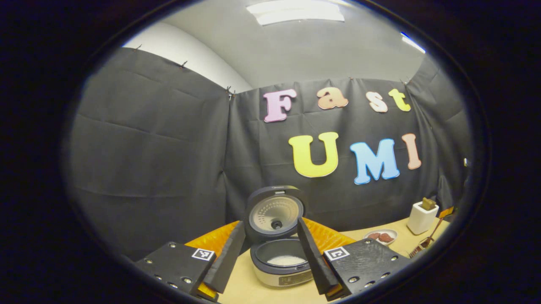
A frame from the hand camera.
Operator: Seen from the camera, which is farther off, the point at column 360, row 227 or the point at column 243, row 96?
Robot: The point at column 243, row 96.
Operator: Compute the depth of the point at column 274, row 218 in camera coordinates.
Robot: About 0.494m.
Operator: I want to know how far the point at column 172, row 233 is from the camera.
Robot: Looks like 0.549m.
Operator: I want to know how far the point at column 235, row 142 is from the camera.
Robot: Its depth is about 1.195m.
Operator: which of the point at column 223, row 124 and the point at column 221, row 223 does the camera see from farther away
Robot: The point at column 223, row 124 is farther.
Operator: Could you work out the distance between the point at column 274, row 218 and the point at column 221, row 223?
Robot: Somewhere around 0.706m.
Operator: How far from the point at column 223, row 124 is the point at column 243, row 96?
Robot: Best guess: 0.461m.
